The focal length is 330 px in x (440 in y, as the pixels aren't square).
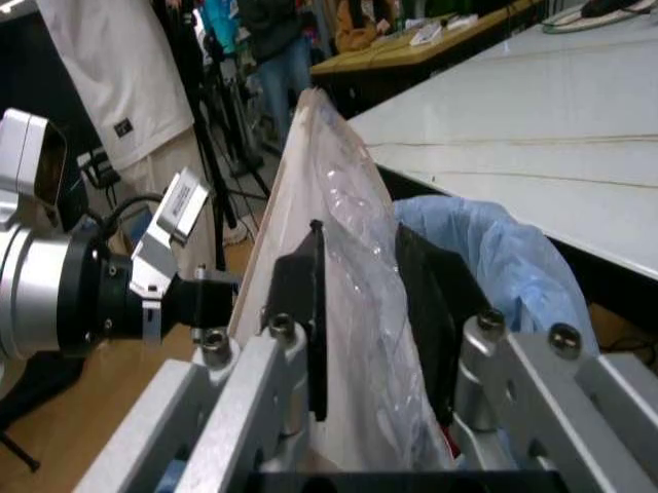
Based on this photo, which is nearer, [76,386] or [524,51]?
[524,51]

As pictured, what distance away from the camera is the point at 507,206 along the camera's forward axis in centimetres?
31.3

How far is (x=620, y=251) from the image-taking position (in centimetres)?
23.3

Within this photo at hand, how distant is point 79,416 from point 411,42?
1.927m

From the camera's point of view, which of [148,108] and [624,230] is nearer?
[624,230]

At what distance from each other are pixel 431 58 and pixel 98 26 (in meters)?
1.106

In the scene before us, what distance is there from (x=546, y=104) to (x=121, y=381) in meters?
1.802

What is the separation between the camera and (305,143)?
168 millimetres

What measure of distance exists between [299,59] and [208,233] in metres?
1.550

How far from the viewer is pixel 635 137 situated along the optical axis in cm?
33.0

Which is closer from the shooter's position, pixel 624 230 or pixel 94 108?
pixel 624 230

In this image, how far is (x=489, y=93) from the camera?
0.565 meters

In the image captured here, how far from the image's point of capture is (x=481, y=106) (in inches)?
21.03

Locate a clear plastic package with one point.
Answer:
[344,236]

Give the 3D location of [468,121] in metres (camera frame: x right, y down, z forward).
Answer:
(0.213, -0.144, 0.502)

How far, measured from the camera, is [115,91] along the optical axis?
89.5cm

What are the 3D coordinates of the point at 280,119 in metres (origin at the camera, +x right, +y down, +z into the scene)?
(-0.353, -0.730, 2.511)

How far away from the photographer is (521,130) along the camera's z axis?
0.423 meters
